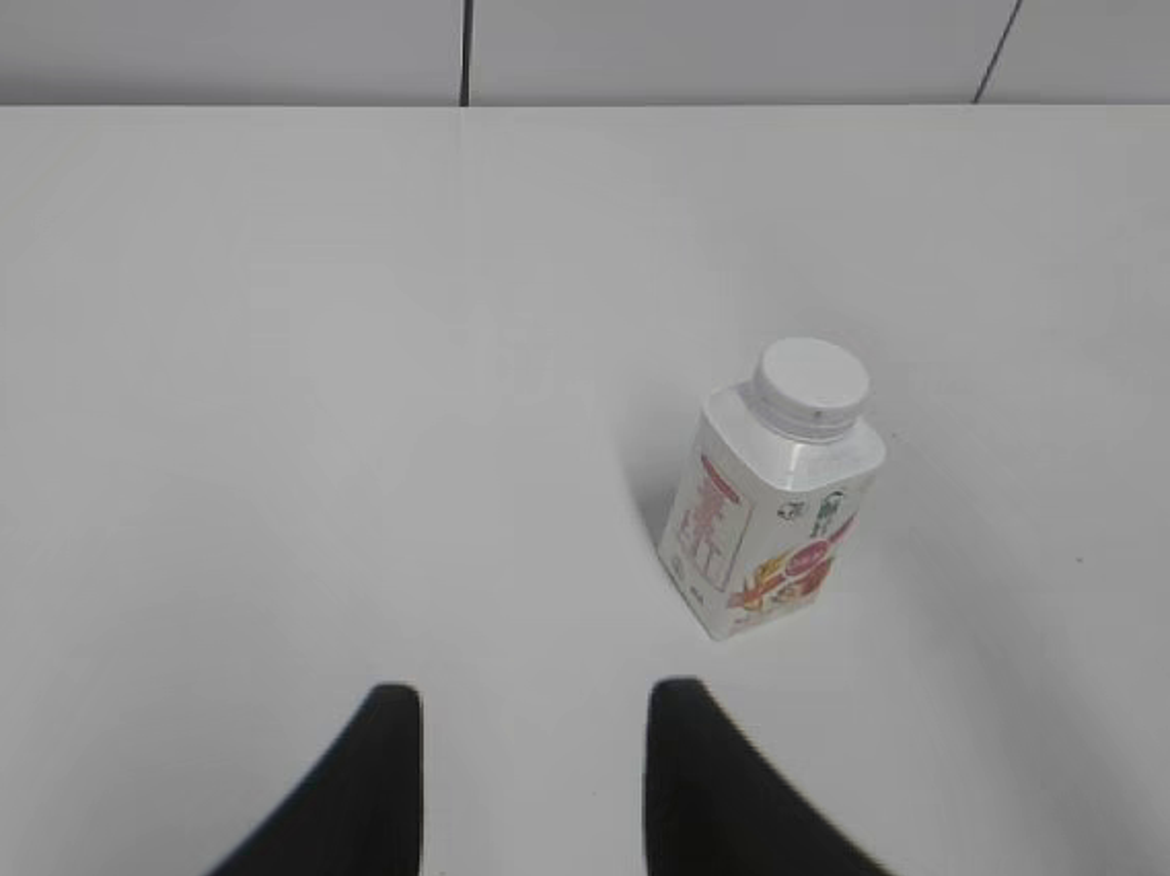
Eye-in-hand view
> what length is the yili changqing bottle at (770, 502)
about 12.6 cm
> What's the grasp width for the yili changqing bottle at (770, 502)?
about 6.7 cm
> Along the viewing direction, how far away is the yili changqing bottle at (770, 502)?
about 36.7 cm
